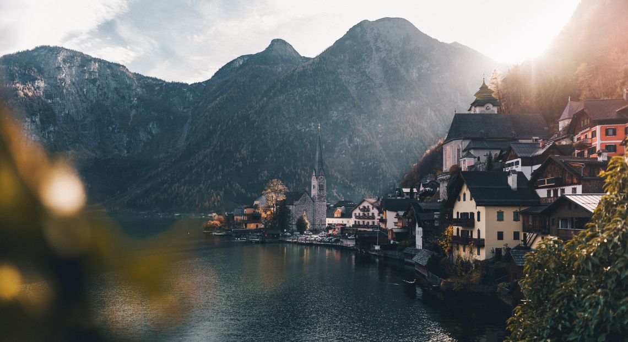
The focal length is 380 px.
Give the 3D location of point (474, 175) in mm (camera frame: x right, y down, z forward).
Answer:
(26276, 769, 62594)

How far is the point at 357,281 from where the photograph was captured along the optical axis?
69.4m

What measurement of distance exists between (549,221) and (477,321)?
57.4 ft

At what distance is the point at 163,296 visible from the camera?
59812 mm

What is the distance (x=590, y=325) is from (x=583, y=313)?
0.41 meters

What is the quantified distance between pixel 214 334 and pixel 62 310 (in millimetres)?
25345

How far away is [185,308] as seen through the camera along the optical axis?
5269 centimetres

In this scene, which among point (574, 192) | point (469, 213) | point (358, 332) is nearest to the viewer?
point (358, 332)

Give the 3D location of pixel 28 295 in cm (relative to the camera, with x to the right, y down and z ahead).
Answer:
(-4361, 1909, 5831)

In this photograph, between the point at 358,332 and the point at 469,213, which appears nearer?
the point at 358,332

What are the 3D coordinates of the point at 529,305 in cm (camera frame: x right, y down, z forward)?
(856, 532, 1512)

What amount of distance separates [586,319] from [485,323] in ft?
111

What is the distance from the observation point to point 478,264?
57.0 m

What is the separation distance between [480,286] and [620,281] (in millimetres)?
44989

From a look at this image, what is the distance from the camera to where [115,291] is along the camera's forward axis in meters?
63.1

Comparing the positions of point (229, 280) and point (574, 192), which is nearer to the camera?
point (574, 192)

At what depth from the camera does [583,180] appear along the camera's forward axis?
50.0m

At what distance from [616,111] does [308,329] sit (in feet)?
211

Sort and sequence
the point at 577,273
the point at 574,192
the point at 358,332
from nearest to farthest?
the point at 577,273
the point at 358,332
the point at 574,192

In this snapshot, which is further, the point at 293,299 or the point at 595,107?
the point at 595,107

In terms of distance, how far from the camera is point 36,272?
79.2 m

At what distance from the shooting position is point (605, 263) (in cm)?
1248

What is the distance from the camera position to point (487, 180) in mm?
61656
